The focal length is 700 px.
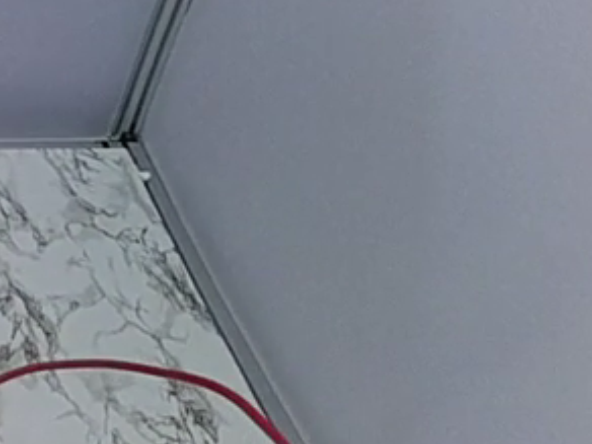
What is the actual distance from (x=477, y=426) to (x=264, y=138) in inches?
14.34

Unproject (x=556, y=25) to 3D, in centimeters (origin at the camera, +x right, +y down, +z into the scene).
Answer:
(18.4, -13.6, 45.5)

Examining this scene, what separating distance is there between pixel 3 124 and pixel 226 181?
0.33 m

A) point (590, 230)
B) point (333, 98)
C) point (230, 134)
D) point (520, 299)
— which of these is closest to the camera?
point (590, 230)

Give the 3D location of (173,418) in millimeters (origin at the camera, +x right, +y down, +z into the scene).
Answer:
(-118, 191, 653)

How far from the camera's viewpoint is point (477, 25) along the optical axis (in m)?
0.51

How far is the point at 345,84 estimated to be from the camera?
62.8 centimetres

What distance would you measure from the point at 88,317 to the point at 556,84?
50.0cm

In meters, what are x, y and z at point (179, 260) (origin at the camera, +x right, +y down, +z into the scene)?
(-0.137, 0.046, 0.816)

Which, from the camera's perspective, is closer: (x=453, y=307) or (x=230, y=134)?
(x=453, y=307)

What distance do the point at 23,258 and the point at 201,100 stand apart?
0.28 m

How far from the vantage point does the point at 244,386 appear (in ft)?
2.36

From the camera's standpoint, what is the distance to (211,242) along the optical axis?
0.82 meters

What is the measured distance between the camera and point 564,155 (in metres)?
0.46

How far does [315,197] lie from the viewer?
0.67 m

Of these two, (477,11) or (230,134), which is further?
(230,134)

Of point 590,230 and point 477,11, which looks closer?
point 590,230

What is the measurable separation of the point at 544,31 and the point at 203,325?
0.47 m

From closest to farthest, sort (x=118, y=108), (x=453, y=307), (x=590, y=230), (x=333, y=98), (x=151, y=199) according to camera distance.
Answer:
1. (x=590, y=230)
2. (x=453, y=307)
3. (x=333, y=98)
4. (x=151, y=199)
5. (x=118, y=108)

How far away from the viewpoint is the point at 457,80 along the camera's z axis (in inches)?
20.78

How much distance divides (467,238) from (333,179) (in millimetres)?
161

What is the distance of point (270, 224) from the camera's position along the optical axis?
726 millimetres

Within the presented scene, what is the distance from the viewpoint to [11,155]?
81.7cm
